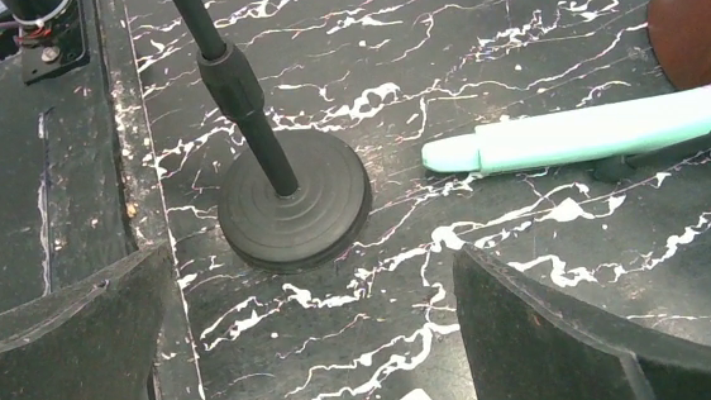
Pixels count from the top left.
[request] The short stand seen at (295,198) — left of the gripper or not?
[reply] Yes
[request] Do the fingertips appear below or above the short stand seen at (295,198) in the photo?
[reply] Below
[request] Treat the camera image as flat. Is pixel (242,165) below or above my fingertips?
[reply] Above
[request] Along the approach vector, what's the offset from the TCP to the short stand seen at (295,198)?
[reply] ~13.7cm
